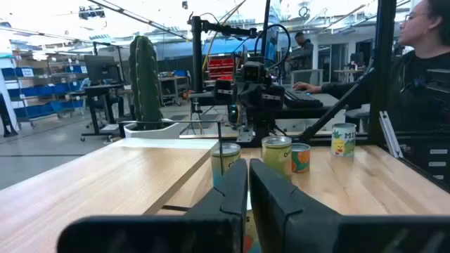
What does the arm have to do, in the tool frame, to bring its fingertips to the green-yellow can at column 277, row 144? right: 9.8 cm, down: 14.6 cm and forward: 35.9 cm
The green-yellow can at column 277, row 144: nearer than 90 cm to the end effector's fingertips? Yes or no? yes
